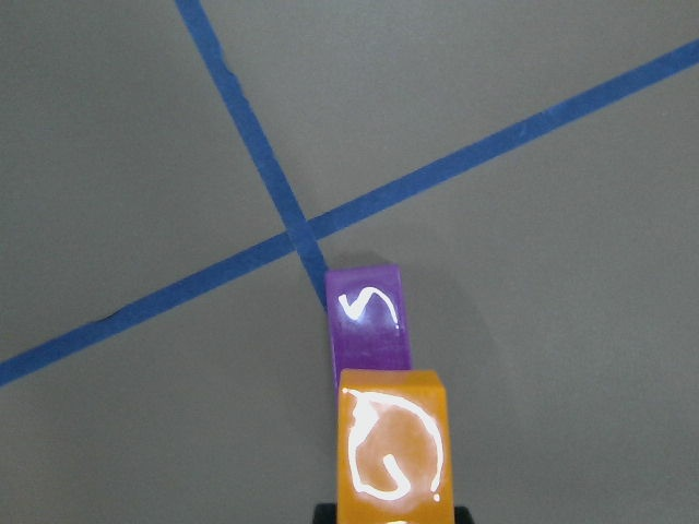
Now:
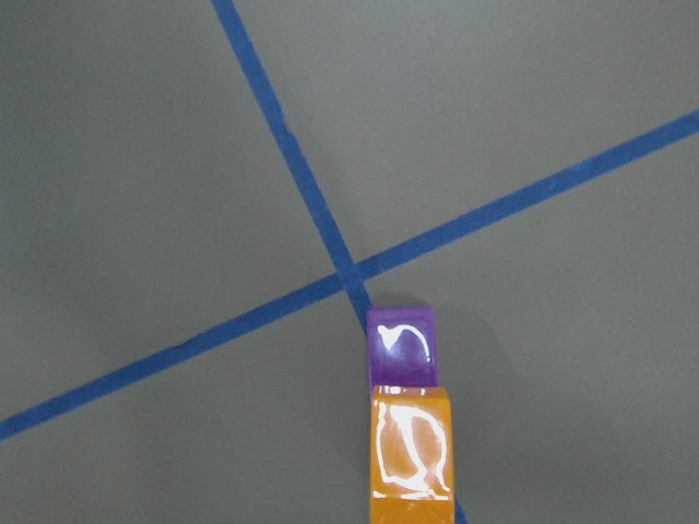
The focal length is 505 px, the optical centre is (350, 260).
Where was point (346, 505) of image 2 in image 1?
[301, 494]
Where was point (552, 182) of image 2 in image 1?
[522, 128]
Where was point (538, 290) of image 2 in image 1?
[510, 247]
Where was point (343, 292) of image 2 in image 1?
[294, 253]
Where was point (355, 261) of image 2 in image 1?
[307, 218]
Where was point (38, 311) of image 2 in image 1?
out of view
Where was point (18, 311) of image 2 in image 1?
out of view
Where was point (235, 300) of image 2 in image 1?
[169, 265]
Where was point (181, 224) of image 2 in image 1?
[104, 178]
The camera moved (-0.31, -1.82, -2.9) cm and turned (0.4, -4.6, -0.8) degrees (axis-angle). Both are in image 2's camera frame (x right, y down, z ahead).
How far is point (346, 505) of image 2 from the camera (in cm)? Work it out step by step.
Same point in image 1: (301, 494)
Lens distortion: small
Without the rotation = (301, 494) rotated by (-0.4, 4.6, 0.8) degrees = (338, 497)
Parallax in x = 338 - 346 = -8 px, too small to triangulate
Estimated depth ≈ 26.1 cm
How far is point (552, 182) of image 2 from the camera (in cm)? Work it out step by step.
Same point in image 1: (522, 128)
Lens distortion: small
Without the rotation = (522, 128) rotated by (-0.4, 4.6, 0.8) degrees = (570, 130)
Parallax in y = 130 - 182 = -52 px
Pixels from centre = 130 - 260 = -130 px
Depth = (focal length · move down - pixels from centre · move ahead) / parallax = (505 · (-1.82) - (-130) · (-2.9)) / (-52) = (-919.1 - 377) / (-52) = -1296.1 / (-52) = 24.9 cm
